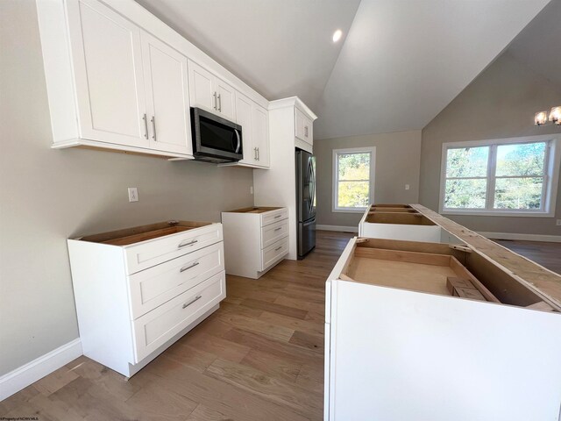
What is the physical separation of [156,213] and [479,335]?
218cm

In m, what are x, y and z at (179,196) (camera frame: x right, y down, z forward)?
(-1.00, -0.13, 2.22)

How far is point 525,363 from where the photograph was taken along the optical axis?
0.54m

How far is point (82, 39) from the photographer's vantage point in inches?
47.4

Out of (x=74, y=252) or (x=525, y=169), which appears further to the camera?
(x=525, y=169)

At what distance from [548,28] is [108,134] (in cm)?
572

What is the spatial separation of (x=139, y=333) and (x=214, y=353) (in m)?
0.50

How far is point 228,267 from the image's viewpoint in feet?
9.45

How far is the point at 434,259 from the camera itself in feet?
3.61

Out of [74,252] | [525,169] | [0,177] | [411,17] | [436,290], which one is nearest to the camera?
[436,290]

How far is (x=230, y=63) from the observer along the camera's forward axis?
241 centimetres

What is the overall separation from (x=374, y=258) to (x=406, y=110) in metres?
4.30

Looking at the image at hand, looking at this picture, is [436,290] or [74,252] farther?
[74,252]

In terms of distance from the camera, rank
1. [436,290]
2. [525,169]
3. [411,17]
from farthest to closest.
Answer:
1. [525,169]
2. [411,17]
3. [436,290]

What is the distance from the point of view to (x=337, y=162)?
5.54 meters

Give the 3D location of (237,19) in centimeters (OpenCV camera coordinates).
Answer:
(-38, -170, 201)

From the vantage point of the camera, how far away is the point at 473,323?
0.58 m

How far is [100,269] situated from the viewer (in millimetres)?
1324

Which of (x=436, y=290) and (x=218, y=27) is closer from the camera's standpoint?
(x=436, y=290)

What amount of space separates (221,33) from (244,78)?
66 centimetres

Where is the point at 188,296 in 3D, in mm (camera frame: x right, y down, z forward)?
(-671, 626, 1654)

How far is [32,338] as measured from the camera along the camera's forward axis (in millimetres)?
1328

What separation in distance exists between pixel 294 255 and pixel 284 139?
1.69m
